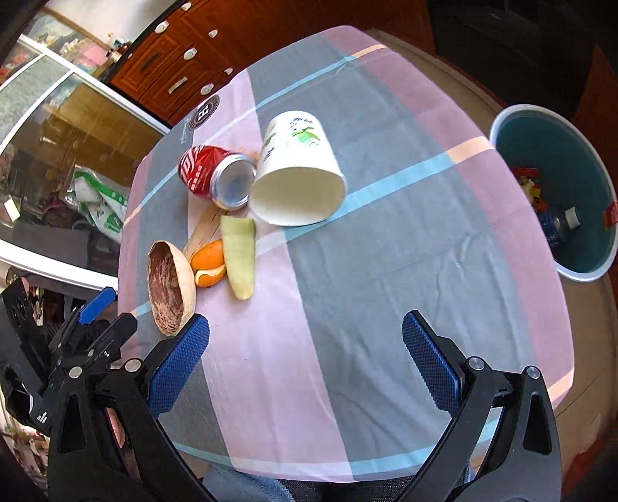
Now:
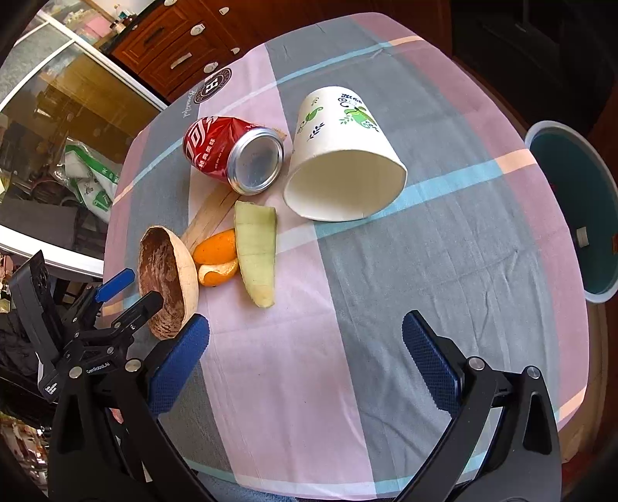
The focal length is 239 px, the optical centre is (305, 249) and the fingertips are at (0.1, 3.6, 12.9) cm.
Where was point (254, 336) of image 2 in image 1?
[240, 327]
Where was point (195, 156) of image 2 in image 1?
[188, 181]
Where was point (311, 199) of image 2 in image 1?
[275, 210]
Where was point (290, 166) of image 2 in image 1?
[252, 184]
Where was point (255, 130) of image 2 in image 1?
[231, 156]
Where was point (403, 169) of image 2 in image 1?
[340, 178]
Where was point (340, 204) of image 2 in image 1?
[299, 212]
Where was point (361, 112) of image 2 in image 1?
[307, 132]
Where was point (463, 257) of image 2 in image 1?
[412, 246]
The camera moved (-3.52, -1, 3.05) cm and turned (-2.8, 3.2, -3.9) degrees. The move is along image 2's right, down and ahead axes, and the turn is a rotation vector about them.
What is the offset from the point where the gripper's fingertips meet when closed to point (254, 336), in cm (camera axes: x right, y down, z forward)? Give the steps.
Same point in image 1: (240, 327)
Lens distortion: too large to triangulate
Depth ≈ 17.0 cm
Right of the camera ≈ -3.9 cm
Down from the camera ≈ 6.6 cm
From the fingertips = (right, down, depth) - fingertips = (-3.9, 6.6, 17.0) - (0.1, 3.6, 12.9) = (-4.0, 3.0, 4.1) cm
Would closing now pinch that exact spot? no
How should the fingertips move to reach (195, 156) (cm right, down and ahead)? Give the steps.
Same point in image 1: (188, 181)
Lens distortion: too large to triangulate
Depth ≈ 18.4 cm
Right of the camera ≈ -9.8 cm
Down from the camera ≈ -8.2 cm
From the fingertips = (right, down, depth) - fingertips = (-9.8, -8.2, 18.4) - (0.1, 3.6, 12.9) = (-9.9, -11.8, 5.5) cm
Would closing now pinch that exact spot? no
